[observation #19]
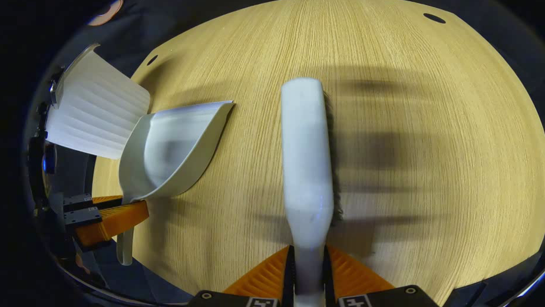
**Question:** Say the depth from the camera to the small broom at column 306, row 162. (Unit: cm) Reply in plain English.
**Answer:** Depth: 11.6 centimeters.

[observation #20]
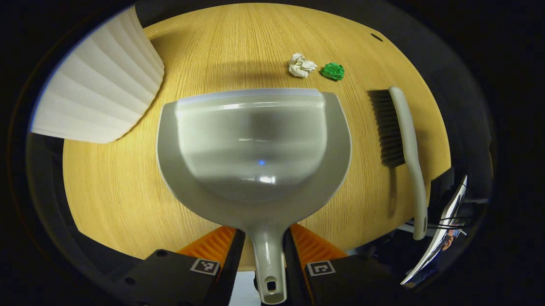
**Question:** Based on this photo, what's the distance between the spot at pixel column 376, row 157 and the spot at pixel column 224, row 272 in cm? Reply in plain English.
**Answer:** Looks like 21.4 centimeters.

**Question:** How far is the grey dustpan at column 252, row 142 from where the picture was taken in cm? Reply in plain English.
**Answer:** Looks like 14.0 centimeters.

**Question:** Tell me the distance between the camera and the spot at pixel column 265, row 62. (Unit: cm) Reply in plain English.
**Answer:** I'd say 17.0 centimeters.

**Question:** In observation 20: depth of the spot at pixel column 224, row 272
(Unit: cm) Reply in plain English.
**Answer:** I'd say 5.5 centimeters.

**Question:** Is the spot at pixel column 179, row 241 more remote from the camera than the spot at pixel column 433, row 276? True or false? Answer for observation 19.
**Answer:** True

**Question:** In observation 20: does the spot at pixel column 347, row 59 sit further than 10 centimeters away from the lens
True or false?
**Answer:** True

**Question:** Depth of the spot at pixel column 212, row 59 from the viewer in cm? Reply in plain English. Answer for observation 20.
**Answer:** Estimated at 16.0 centimeters.

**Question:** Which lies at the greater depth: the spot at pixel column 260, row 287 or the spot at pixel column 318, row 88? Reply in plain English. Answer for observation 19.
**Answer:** It's the spot at pixel column 318, row 88.

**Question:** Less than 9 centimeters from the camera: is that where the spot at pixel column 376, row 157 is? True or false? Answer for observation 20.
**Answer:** False

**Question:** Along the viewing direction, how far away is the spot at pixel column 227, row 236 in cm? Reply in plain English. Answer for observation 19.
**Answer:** It's about 17.9 centimeters away.

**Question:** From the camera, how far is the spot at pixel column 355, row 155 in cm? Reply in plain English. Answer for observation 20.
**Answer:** I'd say 17.0 centimeters.

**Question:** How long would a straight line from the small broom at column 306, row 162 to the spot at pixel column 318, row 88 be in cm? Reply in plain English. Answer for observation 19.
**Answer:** About 6.4 centimeters, straight-line.

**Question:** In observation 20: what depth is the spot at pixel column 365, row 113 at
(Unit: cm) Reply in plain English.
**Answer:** That's 18.0 centimeters.

